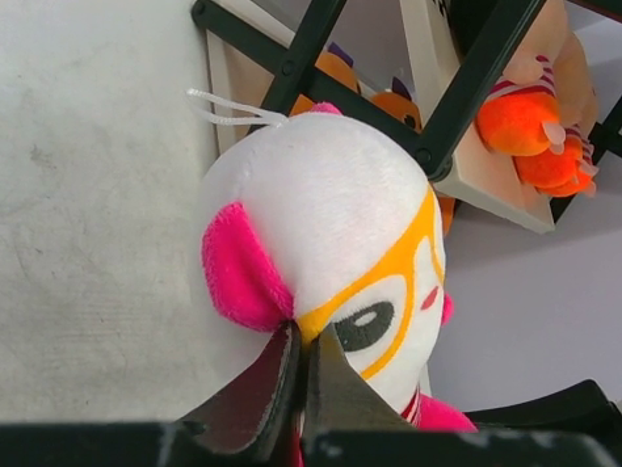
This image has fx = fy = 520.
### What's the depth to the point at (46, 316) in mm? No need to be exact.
342

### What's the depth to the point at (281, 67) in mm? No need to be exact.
441

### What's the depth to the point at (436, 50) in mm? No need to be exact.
398

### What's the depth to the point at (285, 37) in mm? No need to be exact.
668

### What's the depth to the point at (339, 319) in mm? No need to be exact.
141

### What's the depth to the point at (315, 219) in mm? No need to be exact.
144

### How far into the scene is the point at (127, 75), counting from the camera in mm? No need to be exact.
447

